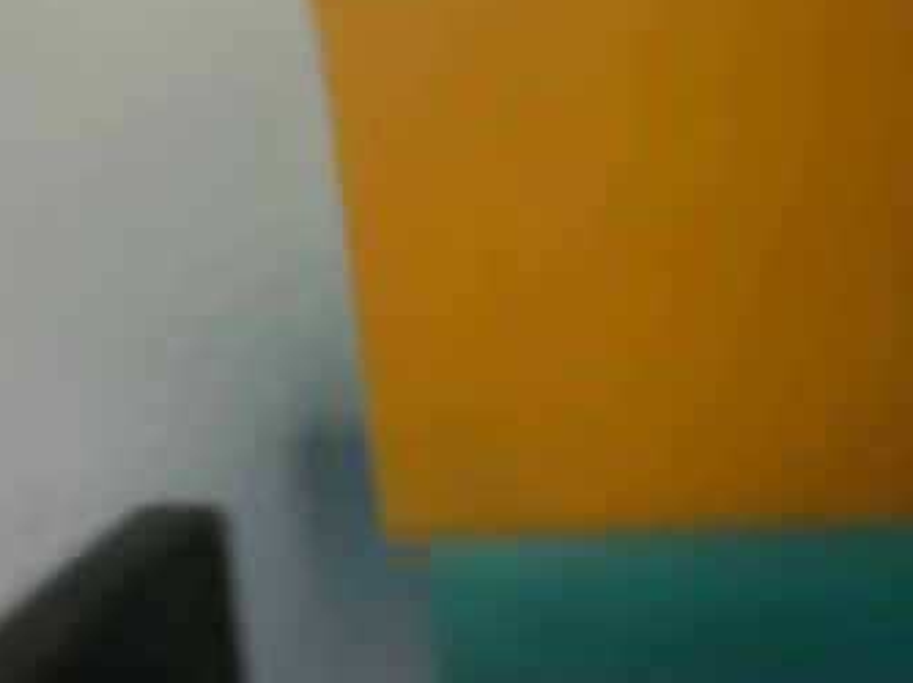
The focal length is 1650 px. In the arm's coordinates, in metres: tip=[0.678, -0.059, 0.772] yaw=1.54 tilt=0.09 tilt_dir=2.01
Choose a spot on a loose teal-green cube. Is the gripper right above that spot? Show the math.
Loose teal-green cube: pixel (777, 670)
Going straight down, the gripper lands at: (752, 596)
Gap right in the image ≈ 0.000 m
Gap up in the image ≈ 0.008 m (as if seen from straight overhead; perspective puts the point's pixel below the landing spot)
Image right, in the arm's axes = (cos(yaw), sin(yaw)) = (cos(1.54), sin(1.54)) = (0.031, 1.000)
Image up, in the arm's axes = (-sin(yaw), cos(yaw)) = (-1.000, 0.031)
Move = gap right × image right + gap up × image up = 0.000 × (0.031, 1.000) + 0.008 × (-1.000, 0.031) = (-0.008, 0.000) m
New position = tip + move = (0.678, -0.059) + (-0.008, 0.000) = (0.670, -0.059) m
Distance to move = √((-0.008)² + 0.000²) = 0.008 m
Lined up (within 0.02 m)? 0.008 < 0.02, so yes
